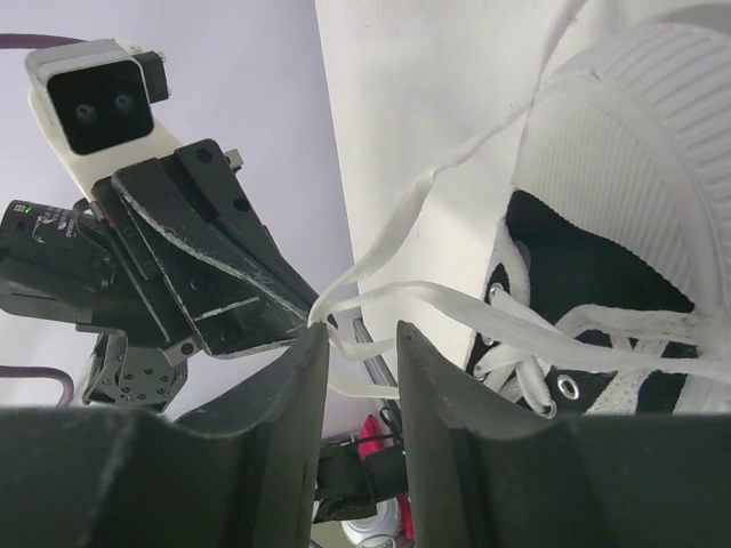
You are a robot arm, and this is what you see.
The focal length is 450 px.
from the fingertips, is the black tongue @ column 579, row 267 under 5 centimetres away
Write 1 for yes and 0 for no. 0
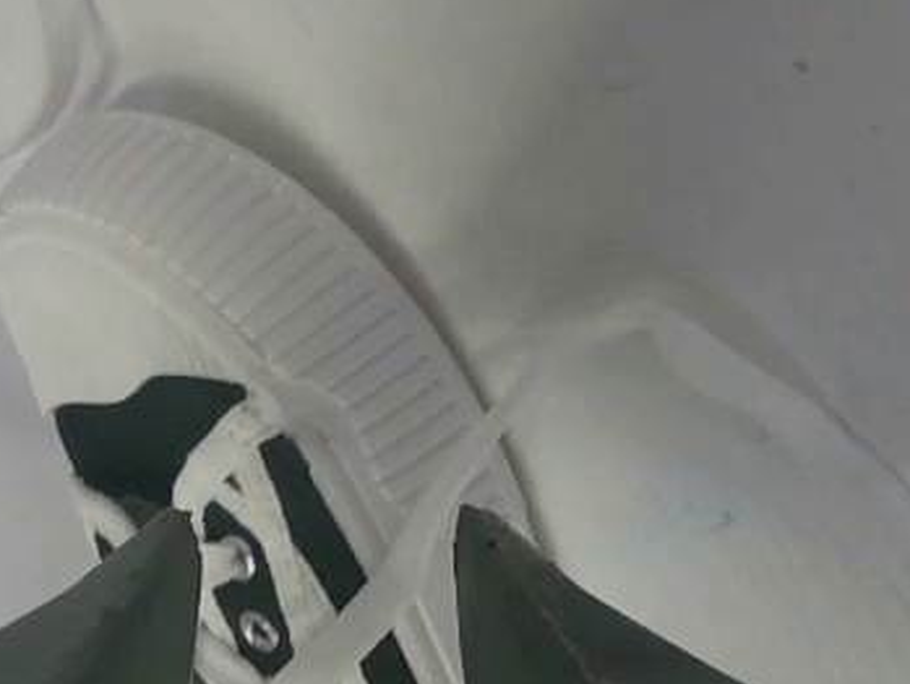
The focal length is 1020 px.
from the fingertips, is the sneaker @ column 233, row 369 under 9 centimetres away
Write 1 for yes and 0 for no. 1
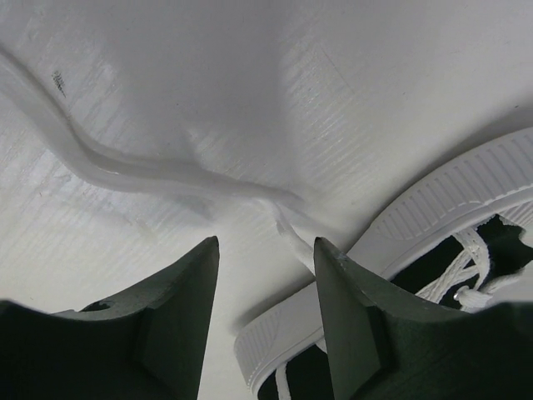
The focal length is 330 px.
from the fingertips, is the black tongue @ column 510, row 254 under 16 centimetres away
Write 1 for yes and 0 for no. 1
